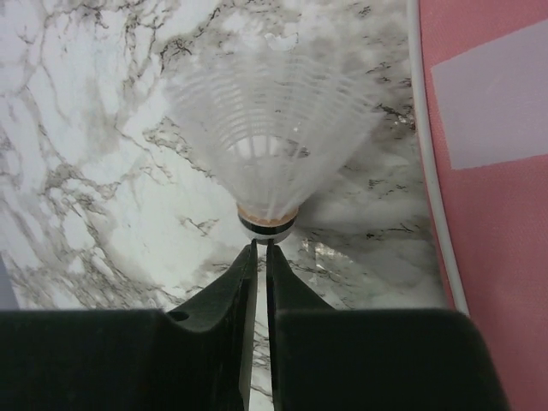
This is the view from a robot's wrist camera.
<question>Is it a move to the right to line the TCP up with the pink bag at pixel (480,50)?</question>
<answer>Yes</answer>
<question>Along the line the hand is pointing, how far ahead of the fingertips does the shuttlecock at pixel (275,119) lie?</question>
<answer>Roughly 0.042 m.</answer>
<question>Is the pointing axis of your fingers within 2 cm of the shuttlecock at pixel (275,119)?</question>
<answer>No</answer>
